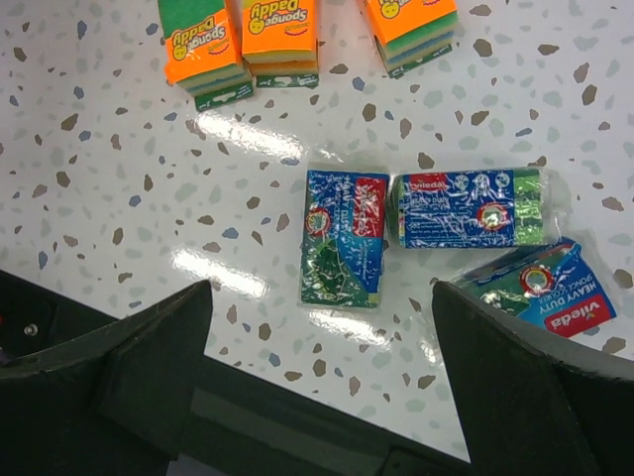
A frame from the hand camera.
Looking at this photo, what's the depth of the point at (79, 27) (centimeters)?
About 44.9 centimeters
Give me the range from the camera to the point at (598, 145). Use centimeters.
About 37.6 centimeters
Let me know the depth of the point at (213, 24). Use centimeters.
About 37.3 centimeters
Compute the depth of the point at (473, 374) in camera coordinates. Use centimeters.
About 10.9 centimeters
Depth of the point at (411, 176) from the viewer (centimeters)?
About 32.9 centimeters
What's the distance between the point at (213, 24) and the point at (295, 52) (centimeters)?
About 8.5 centimeters
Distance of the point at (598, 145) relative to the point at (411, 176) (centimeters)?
About 20.4 centimeters
